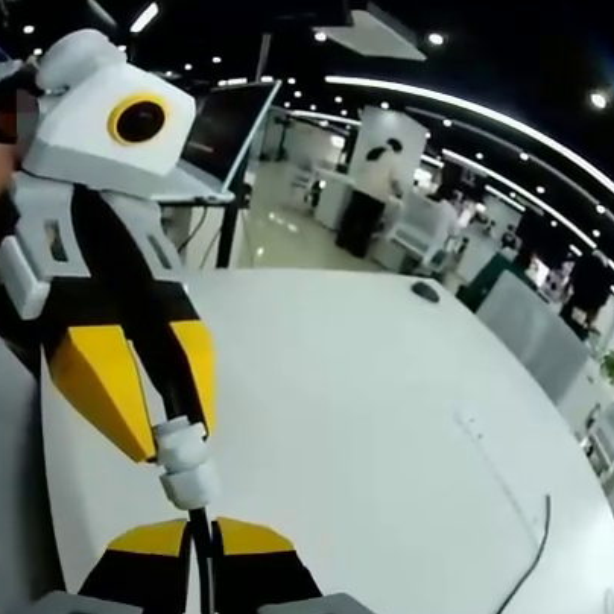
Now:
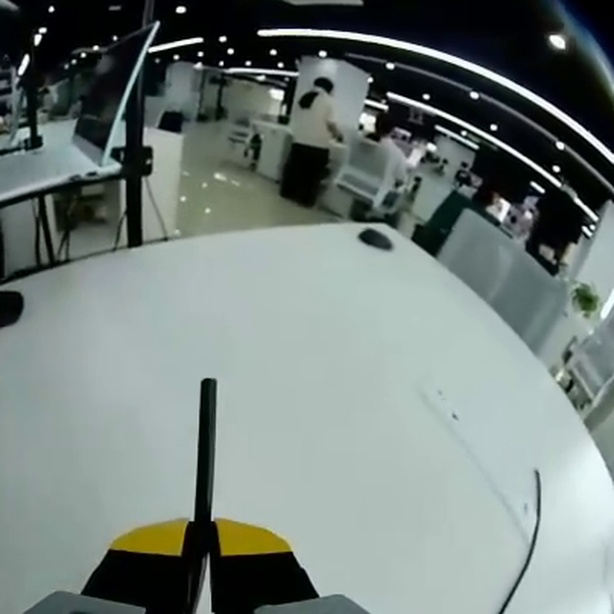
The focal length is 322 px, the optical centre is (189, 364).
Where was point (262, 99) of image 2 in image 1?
[322, 145]
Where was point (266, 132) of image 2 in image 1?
[327, 180]
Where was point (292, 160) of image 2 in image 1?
[350, 210]
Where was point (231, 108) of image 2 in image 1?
[292, 151]
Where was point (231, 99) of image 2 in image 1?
[293, 142]
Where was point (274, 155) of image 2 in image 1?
[333, 204]
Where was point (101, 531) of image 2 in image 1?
[219, 472]
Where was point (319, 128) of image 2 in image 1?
[381, 183]
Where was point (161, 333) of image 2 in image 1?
[261, 337]
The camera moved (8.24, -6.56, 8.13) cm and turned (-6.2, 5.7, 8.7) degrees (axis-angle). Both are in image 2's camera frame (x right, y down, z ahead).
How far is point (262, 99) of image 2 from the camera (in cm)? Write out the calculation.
Match in image 1: (322, 145)
Lens distortion: too large to triangulate
Estimated depth ≈ 379.0 cm
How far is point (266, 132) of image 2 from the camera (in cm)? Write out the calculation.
Match in image 1: (327, 180)
Lens distortion: too large to triangulate
Estimated depth ≈ 320.6 cm
